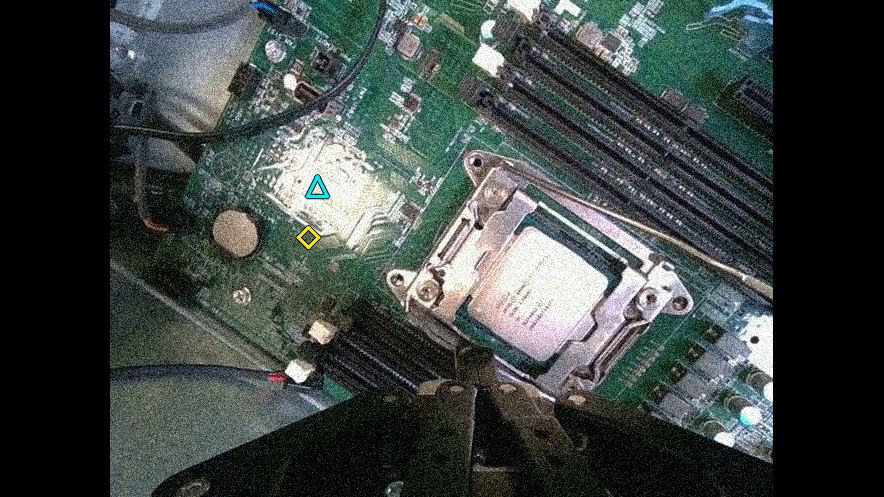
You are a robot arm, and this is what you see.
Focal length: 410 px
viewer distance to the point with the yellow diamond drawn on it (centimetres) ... 17
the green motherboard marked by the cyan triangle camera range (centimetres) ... 16
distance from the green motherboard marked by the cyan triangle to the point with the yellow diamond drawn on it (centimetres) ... 2
